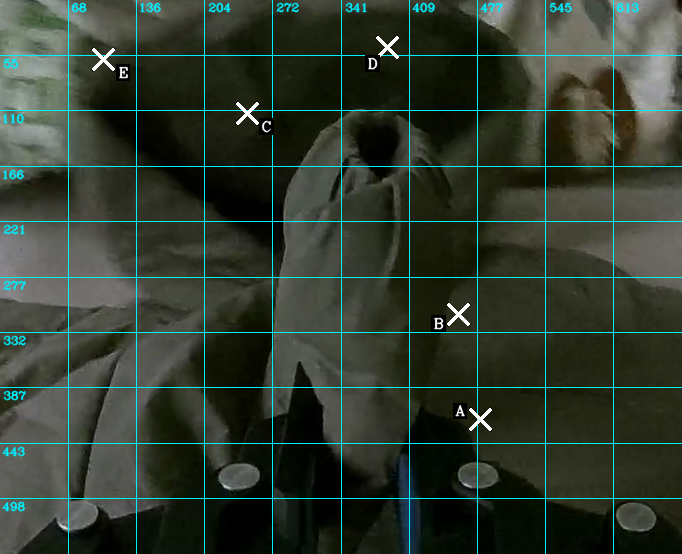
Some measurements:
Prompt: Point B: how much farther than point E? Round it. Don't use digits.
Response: Eleven centimetres

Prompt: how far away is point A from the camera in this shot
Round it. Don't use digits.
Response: Thirty centimetres

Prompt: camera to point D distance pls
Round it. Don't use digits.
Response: Twenty-six centimetres

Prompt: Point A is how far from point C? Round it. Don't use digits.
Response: Twenty-two centimetres

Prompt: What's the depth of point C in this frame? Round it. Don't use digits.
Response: Twenty-eight centimetres

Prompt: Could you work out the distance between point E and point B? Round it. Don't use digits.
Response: Twenty-eight centimetres

